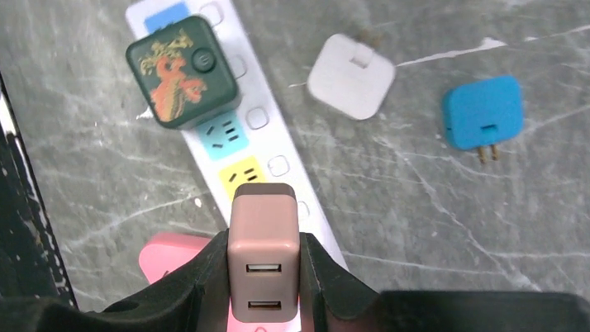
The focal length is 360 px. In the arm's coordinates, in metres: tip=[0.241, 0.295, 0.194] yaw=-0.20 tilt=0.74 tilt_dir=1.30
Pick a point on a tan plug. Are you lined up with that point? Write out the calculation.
Tan plug: at (262, 235)
Where the gripper would land if lowered straight down: (267, 241)
Gap right in the picture ≈ -0.003 m
Gap up in the picture ≈ 0.008 m
Picture right, in the arm's axes = (cos(yaw), sin(yaw)) = (cos(-0.20), sin(-0.20)) = (0.980, -0.199)
Picture up, in the arm's axes = (-sin(yaw), cos(yaw)) = (0.199, 0.980)
Move = gap right × picture right + gap up × picture up = -0.003 × (0.980, -0.199) + 0.008 × (0.199, 0.980) = (-0.001, 0.008) m
New position = tip + move = (0.241, 0.295) + (-0.001, 0.008) = (0.240, 0.303) m
Distance to move = √((-0.001)² + 0.008²) = 0.008 m
Lined up (within 0.02 m)? 0.008 < 0.02, so yes
